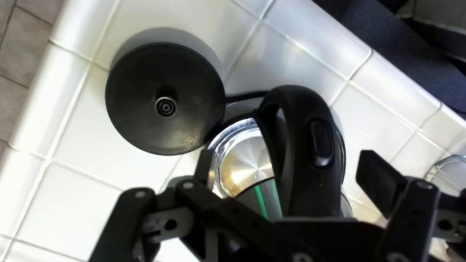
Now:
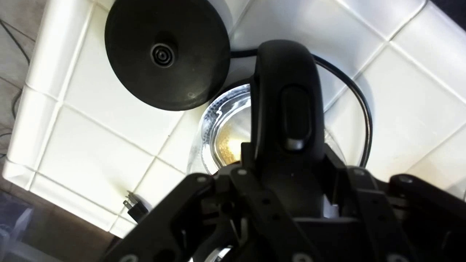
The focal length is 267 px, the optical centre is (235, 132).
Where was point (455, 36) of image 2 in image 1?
[395, 74]
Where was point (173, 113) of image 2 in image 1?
[172, 157]
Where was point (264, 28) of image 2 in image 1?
[251, 77]
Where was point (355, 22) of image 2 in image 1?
[323, 68]
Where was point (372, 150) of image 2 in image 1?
[345, 168]
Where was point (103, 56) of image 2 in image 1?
[101, 112]
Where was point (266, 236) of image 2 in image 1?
on the gripper
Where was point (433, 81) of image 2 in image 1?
[384, 108]
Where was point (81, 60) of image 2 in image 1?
[74, 117]
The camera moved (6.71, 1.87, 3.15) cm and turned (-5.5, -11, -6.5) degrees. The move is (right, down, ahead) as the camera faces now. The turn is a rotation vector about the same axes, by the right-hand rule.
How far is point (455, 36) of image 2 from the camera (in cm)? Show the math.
Match in image 1: (395, 74)
Lens distortion: small
Without the rotation = (395, 74) rotated by (5.5, 11, 6.5) degrees = (489, 60)
Parallax in x = 489 − 455 = 34 px
Pixels from centre = 489 − 235 = 254 px
Depth = (focal length × move right − pixels from centre × move ahead) / parallax = (267 × 6.71 − 254 × 3.15) / 34 = (1791.57 − 800.1) / 34 = 991.47 / 34 = 29.2 cm
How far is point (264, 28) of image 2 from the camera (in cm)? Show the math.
Match in image 1: (251, 77)
Lens distortion: small
Without the rotation = (251, 77) rotated by (5.5, 11, 6.5) degrees = (313, 53)
Parallax in x = 313 − 264 = 49 px
Pixels from centre = 313 − 235 = 78 px
Depth = (focal length × move right − pixels from centre × move ahead) / parallax = (267 × 6.71 − 78 × 3.15) / 49 = (1791.57 − 245.7) / 49 = 1545.87 / 49 = 31.5 cm
